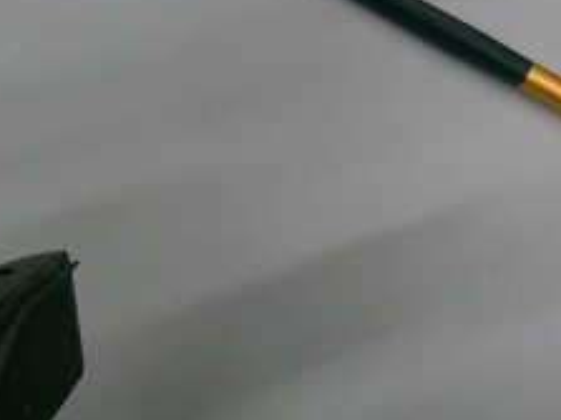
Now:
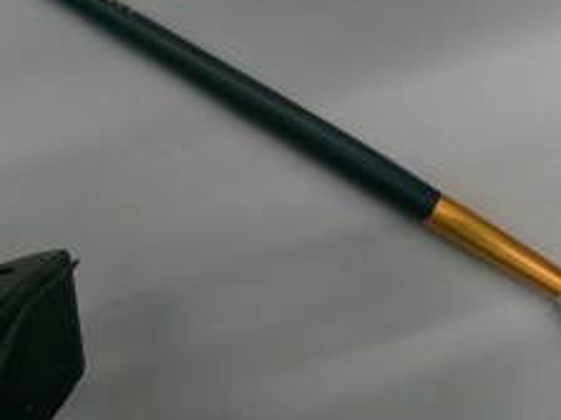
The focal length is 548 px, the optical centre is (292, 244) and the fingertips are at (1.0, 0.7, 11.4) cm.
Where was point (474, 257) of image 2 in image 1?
[558, 112]
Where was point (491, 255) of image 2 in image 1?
out of view
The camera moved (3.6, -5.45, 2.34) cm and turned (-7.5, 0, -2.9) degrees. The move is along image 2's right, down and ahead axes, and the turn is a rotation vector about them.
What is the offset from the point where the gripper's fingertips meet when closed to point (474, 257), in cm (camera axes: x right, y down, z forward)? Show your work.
Same point in image 1: (558, 112)
Lens distortion: small
Without the rotation = (558, 112) rotated by (7.5, 0, 2.9) degrees = (577, 48)
Shift in y = 48 − 257 = -209 px
Pixels from centre = 48 − 244 = -196 px
Depth = (focal length × move down − pixels from centre × move ahead) / shift = (548 × (-5.45) − (-196) × 2.34) / (-209) = (-2986.6 − (-458.64)) / (-209) = -2527.96 / (-209) = 12.1 cm
Right of the camera = (x − centre x) × depth / focal length = (474 − 292) × 12.1 / 548 = 4.0 cm
Down from the camera = (y − centre y) × depth / focal length = (257 − 244) × 12.1 / 548 = 0.3 cm
From the fingertips = (right, down, depth) − fingertips = (4.0, 0.3, 12.1) − (1.0, 0.7, 11.4) = (3.0, -0.4, 0.7) cm
Is that point where the fingertips would close? maybe
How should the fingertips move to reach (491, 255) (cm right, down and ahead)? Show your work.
Same point in image 1: out of view, so can't triangulate
Depth by eye ≈ 12.0 cm
Right of the camera = (x − centre x) × depth / focal length = (491 − 292) × 12.0 / 548 = 4.4 cm
Down from the camera = (y − centre y) × depth / focal length = (255 − 244) × 12.0 / 548 = 0.2 cm
From the fingertips = (right, down, depth) − fingertips = (4.4, 0.2, 12.0) − (1.0, 0.7, 11.4) = (3.4, -0.5, 0.6) cm
Is that point where the fingertips would close? maybe
